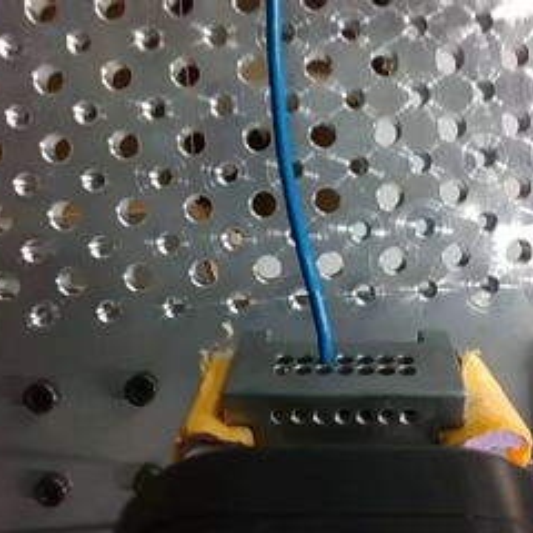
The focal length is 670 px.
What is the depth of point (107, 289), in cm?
20.7
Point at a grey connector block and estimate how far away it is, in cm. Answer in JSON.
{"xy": [378, 398], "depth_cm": 11.0}
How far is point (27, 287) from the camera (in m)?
0.206
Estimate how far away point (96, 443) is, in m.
0.213
